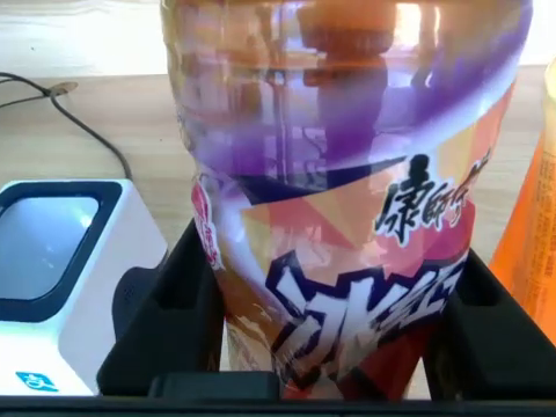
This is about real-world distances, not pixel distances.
Q1. Tell me how far it is between point (89, 137) and point (290, 80).
A1. 40.0cm

Q2. which one closer to camera, point (167, 134) or point (50, 321)?
A2. Point (50, 321)

Q3. Compute the depth of point (89, 137) in camera coordinates.
A3. 39.8cm

Q4. Need to know the nearer one: point (37, 30) or point (422, 165).
A4. Point (422, 165)

Q5. How far away does point (290, 80) sit from the point where this was shot?
A5. 5.4cm

Q6. How far from point (37, 30) is point (50, 321)?
A6. 49.6cm

Q7. Estimate the distance between the camera and point (80, 229).
A7. 21.2cm

Q8. How far is point (80, 229) located from point (167, 134)?
A8. 19.0cm

